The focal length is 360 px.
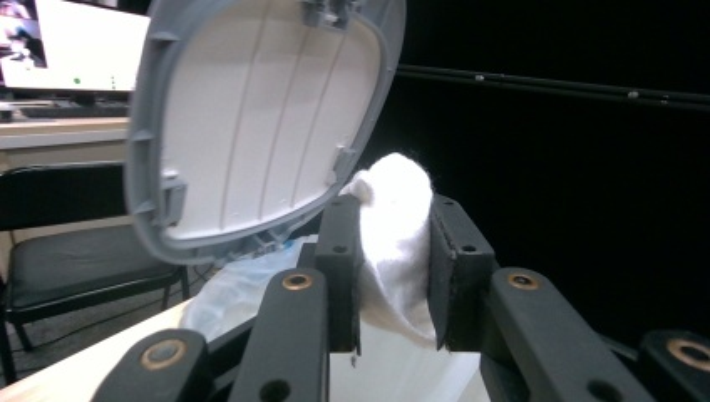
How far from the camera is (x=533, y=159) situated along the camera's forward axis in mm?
1089

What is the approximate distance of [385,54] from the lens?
10.10 inches

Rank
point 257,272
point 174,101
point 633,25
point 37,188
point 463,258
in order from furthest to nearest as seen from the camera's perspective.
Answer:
1. point 633,25
2. point 37,188
3. point 257,272
4. point 174,101
5. point 463,258

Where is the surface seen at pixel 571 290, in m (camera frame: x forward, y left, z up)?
(1.063, -0.637, -0.262)

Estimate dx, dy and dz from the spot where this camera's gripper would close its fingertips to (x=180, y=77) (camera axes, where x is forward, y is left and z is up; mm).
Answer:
(49, 89, 63)

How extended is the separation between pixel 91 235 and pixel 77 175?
480 millimetres

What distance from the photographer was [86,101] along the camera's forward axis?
62.41 inches

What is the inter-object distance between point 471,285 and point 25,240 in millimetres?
1496

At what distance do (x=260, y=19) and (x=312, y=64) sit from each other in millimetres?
49

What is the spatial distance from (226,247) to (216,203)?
1.60 inches

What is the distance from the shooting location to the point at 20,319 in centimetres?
88.4

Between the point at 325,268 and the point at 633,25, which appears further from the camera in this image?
the point at 633,25

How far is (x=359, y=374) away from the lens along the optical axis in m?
0.299

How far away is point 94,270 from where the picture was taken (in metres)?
1.027

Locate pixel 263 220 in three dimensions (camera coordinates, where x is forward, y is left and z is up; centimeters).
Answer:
(27.1, 6.8, -1.4)

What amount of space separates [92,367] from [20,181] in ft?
1.859

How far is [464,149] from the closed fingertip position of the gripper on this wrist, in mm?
1182

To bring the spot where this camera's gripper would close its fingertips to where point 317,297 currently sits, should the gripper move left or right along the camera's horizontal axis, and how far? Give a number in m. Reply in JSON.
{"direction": "left", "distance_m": 0.016}

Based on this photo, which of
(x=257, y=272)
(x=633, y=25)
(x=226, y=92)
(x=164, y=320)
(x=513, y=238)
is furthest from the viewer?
(x=513, y=238)

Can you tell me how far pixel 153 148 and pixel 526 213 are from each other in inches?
45.12

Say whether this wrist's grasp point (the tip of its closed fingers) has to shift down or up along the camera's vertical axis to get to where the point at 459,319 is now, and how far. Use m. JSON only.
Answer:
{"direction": "down", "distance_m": 0.018}

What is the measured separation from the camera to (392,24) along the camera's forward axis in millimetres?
248

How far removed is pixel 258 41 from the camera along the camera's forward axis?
0.186m

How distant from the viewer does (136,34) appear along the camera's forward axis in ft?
5.274

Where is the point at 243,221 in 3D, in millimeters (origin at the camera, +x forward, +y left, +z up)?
(256, 79, -14)

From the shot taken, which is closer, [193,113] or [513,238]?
[193,113]

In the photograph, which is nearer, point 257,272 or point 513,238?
point 257,272
